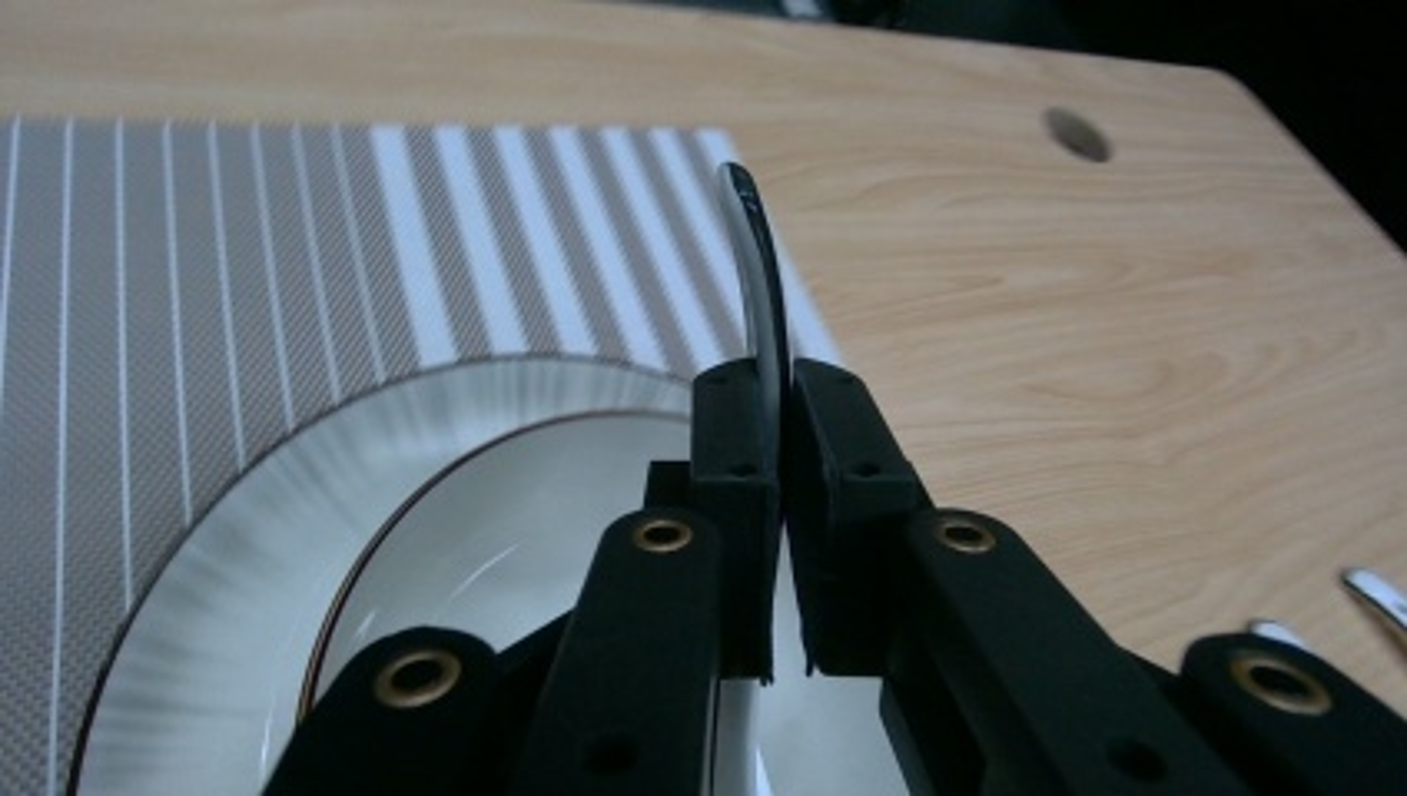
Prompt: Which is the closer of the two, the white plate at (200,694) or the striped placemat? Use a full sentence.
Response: From the camera's viewpoint, the closer of the white plate at (200,694) and the striped placemat is the white plate.

